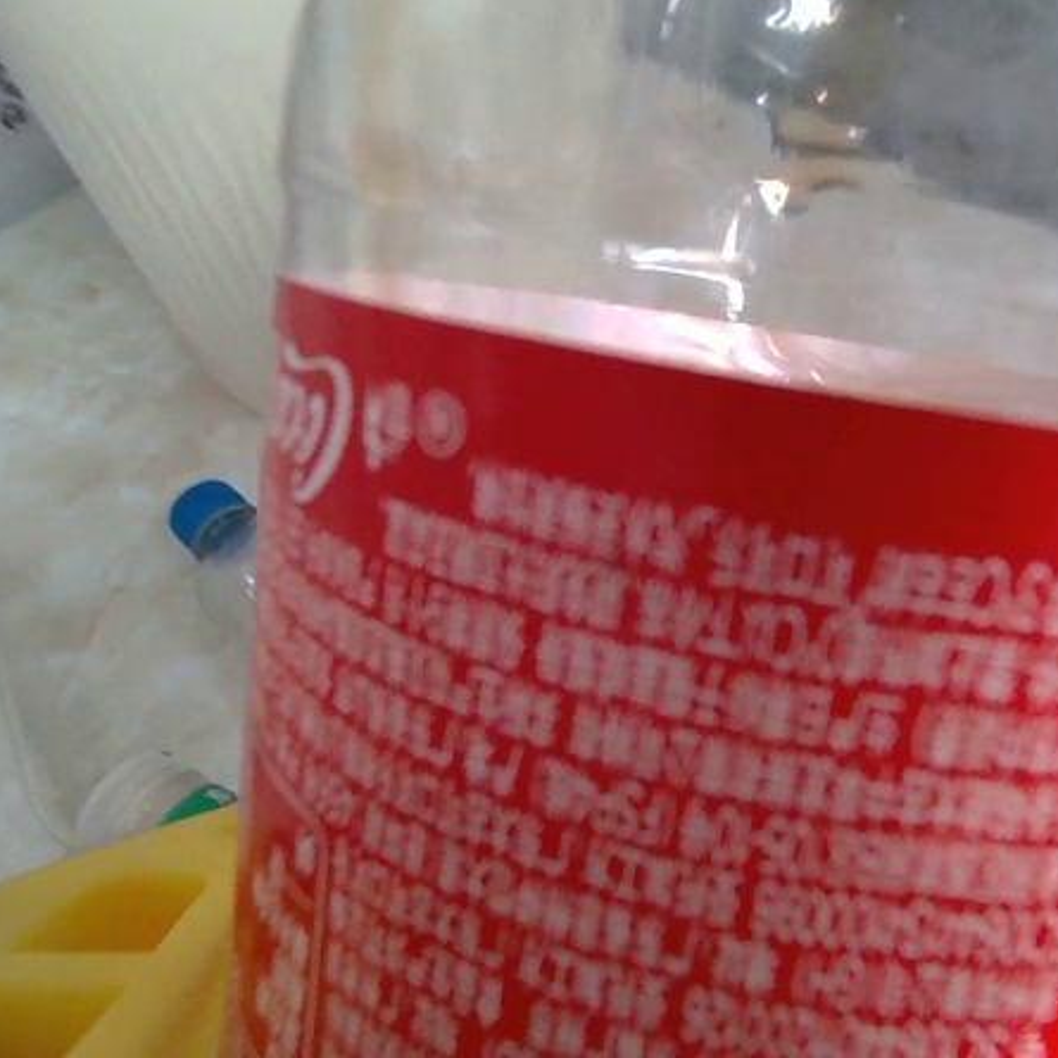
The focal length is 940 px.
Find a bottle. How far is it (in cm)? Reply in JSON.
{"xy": [212, 517], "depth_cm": 38.0}
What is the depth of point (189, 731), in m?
0.370
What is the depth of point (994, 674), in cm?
4.4
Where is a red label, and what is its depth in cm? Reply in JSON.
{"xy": [709, 714], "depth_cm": 4.5}
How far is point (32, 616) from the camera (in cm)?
39.6
